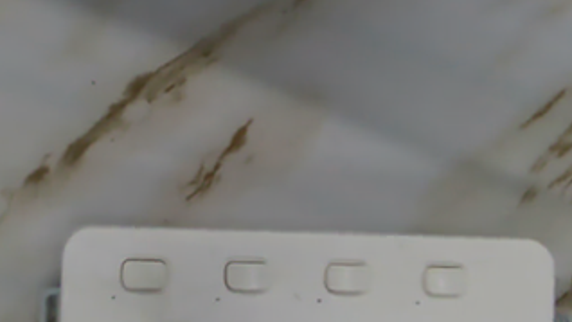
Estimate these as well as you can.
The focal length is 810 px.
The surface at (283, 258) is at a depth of 0.33 meters.
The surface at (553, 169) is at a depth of 0.39 meters.
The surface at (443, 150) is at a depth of 0.38 meters.
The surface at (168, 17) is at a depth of 0.35 meters.
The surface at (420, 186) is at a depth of 0.37 meters.
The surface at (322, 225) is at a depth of 0.36 meters.
